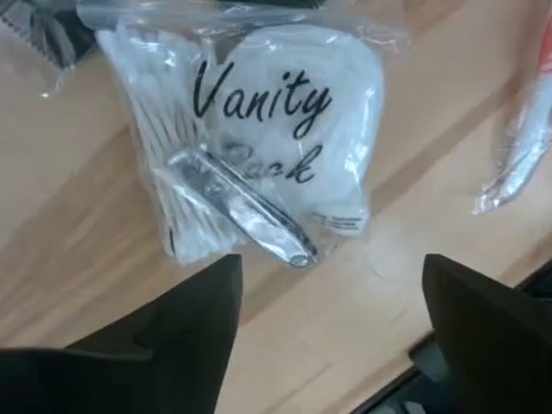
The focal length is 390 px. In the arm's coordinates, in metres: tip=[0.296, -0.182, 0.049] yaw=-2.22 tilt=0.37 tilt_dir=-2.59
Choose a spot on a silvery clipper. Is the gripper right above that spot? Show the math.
Silvery clipper: at (242, 206)
Going straight down, the gripper lands at: (289, 199)
Offset right in the picture ≈ -0.018 m
Offset up in the picture ≈ -0.001 m
Picture right, in the arm's axes = (cos(yaw), sin(yaw)) = (cos(-2.22), sin(-2.22)) = (-0.605, -0.797)
Picture up, in the arm's axes = (-sin(yaw), cos(yaw)) = (0.797, -0.605)
Move = offset right * picture right + offset up * picture up = -0.018 * (-0.605, -0.797) + (-0.001) * (0.797, -0.605) = (0.010, 0.015) m
New position = tip + move = (0.296, -0.182) + (0.010, 0.015) = (0.306, -0.167) m
Distance to move = sqrt(0.010^2 + 0.015^2) = 0.018 m
Lined up (within 0.02 m)? 0.018 < 0.02, so yes
